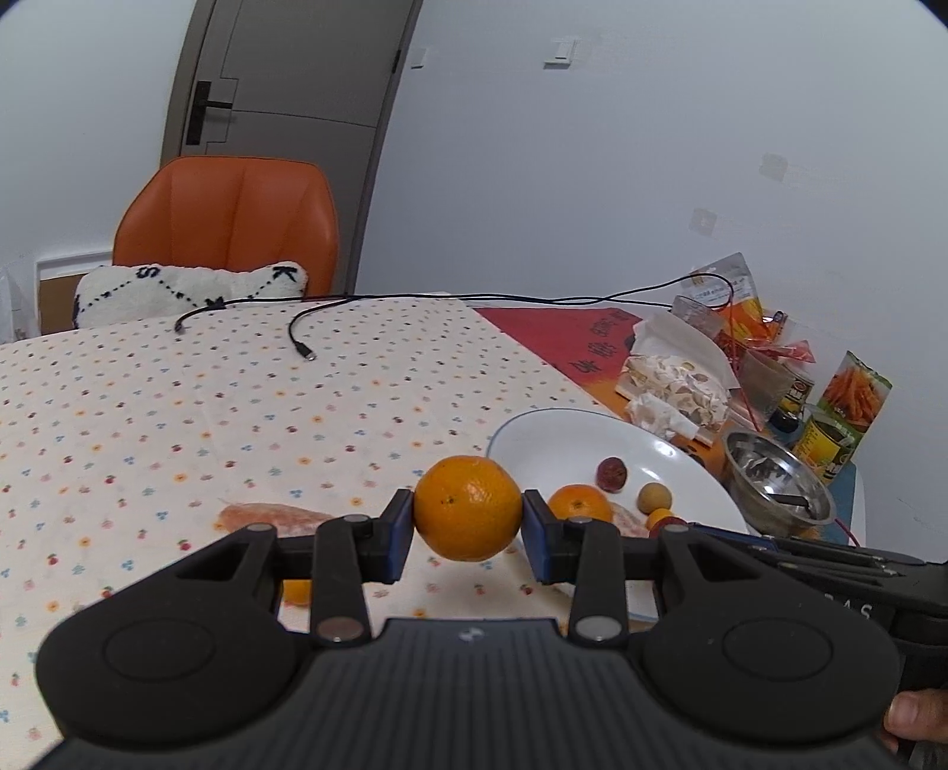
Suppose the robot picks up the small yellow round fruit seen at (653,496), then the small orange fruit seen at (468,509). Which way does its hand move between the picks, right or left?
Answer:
Left.
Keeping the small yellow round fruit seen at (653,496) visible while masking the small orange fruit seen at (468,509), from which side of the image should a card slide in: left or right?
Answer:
Left.
